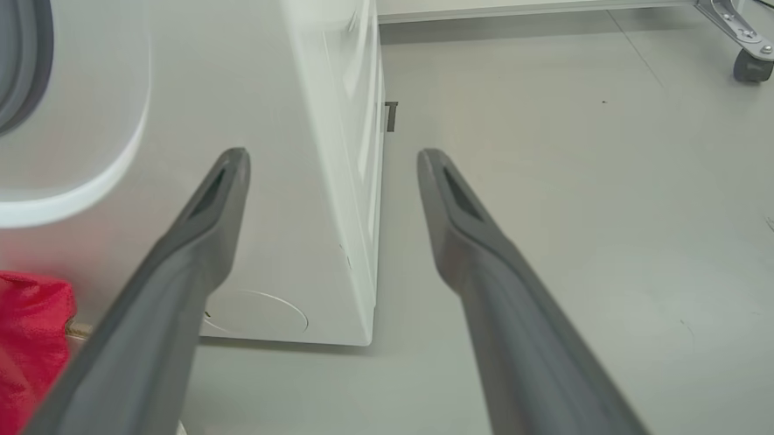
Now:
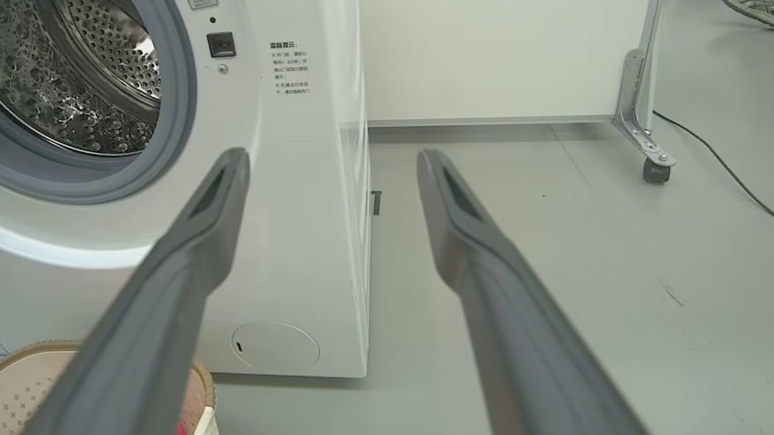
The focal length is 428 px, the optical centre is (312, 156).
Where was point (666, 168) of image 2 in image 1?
[769, 63]
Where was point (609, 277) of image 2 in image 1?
[690, 208]
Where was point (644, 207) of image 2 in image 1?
[735, 115]
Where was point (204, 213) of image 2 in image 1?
on the gripper
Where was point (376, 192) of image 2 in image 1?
[390, 104]
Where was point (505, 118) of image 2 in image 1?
[555, 4]
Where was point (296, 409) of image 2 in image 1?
[282, 380]
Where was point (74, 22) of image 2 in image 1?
out of view
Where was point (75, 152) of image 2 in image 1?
out of view
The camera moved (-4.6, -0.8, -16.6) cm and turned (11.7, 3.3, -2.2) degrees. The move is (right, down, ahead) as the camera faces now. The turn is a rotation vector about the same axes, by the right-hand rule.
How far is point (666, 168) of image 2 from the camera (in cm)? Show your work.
Same point in image 1: (769, 63)
Lens distortion: too large to triangulate
Depth ≈ 84.9 cm
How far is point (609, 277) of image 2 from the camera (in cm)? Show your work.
Same point in image 1: (690, 208)
Lens distortion: too large to triangulate
Depth ≈ 68.6 cm
